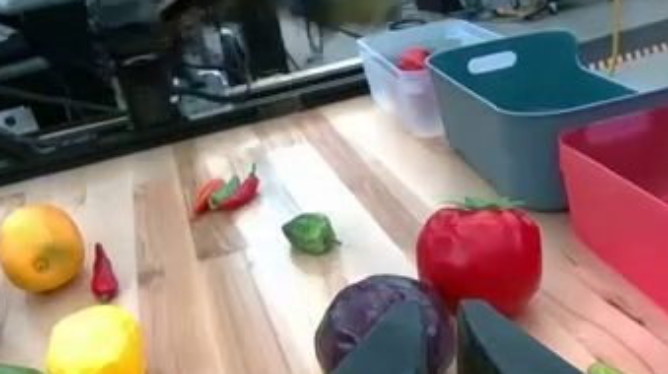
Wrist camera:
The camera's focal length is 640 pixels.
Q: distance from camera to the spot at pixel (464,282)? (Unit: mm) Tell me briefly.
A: The depth is 320 millimetres.
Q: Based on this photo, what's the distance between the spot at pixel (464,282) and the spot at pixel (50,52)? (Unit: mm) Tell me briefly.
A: Looks like 870 millimetres.
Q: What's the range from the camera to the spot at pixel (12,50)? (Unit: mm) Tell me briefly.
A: About 980 millimetres.
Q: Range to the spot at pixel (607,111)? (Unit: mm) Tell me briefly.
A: Estimated at 401 millimetres.
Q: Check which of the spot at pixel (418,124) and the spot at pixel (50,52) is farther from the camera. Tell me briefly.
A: The spot at pixel (50,52), it's more distant.
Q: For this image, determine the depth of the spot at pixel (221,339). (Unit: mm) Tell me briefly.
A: I'd estimate 377 millimetres.
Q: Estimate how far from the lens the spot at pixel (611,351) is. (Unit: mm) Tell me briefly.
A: About 308 millimetres.
